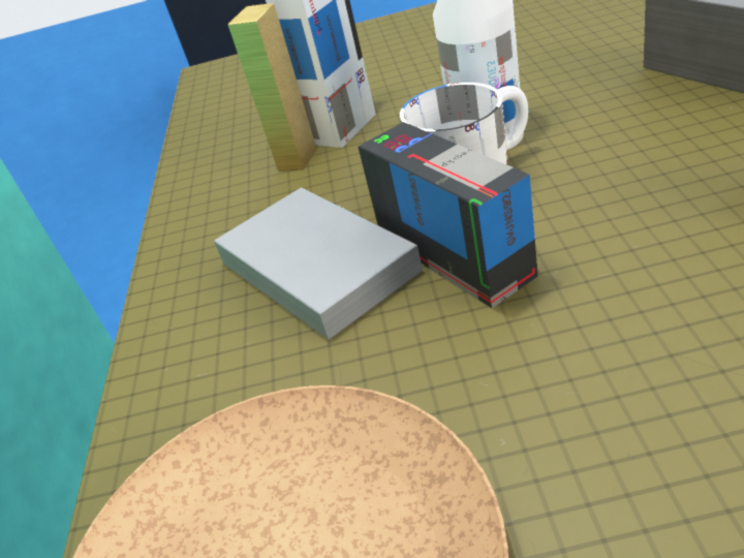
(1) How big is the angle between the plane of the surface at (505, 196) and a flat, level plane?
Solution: 89°
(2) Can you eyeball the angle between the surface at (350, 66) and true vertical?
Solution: 0°
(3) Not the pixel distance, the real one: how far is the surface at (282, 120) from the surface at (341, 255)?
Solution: 18.2 cm
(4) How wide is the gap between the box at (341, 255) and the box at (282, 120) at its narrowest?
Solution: 7.0 cm
